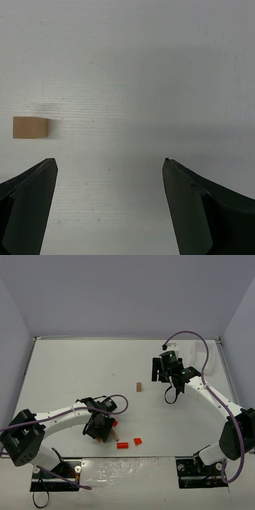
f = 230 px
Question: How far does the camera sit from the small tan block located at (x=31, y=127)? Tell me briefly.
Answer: Depth: 24.8 cm.

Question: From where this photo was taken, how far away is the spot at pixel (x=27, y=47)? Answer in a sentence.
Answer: Its depth is about 29.6 cm.

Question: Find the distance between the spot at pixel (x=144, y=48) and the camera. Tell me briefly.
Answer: 30.1 cm or so.

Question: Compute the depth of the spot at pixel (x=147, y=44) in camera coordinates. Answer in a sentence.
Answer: It's about 30.2 cm away.

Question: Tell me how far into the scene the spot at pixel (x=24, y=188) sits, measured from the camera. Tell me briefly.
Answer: Estimated at 9.4 cm.

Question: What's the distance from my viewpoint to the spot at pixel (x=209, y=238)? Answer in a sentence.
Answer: The spot at pixel (x=209, y=238) sits about 8.0 cm away.

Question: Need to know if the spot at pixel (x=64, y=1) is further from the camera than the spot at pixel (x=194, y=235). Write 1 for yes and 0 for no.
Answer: 1

